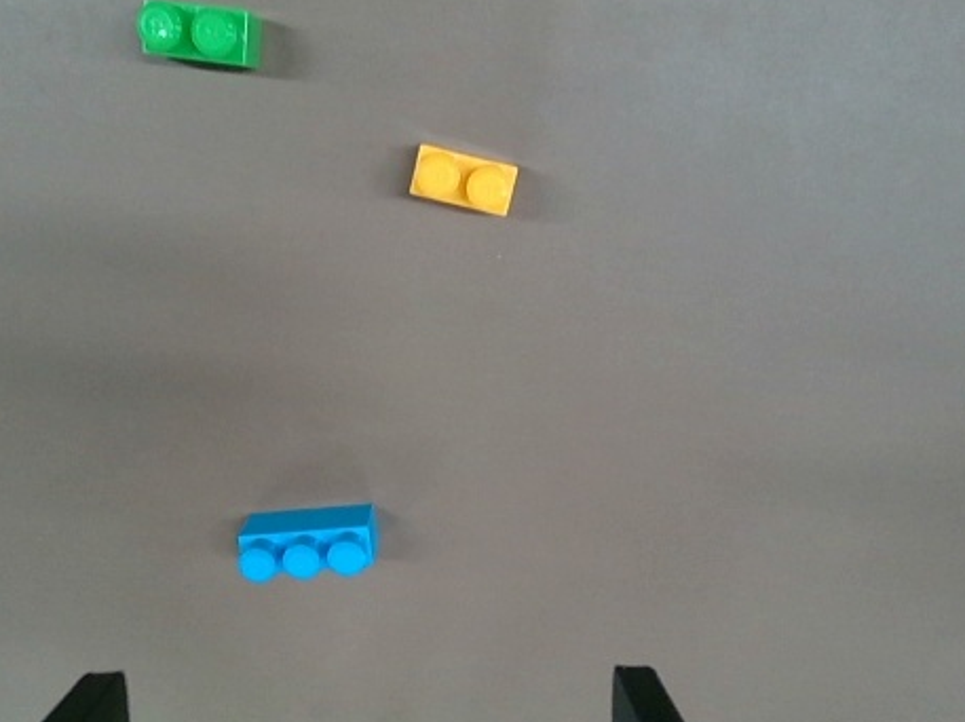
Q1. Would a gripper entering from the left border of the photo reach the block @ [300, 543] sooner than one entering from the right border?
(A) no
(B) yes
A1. B

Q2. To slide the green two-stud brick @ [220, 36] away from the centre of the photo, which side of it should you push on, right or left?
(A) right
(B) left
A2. A

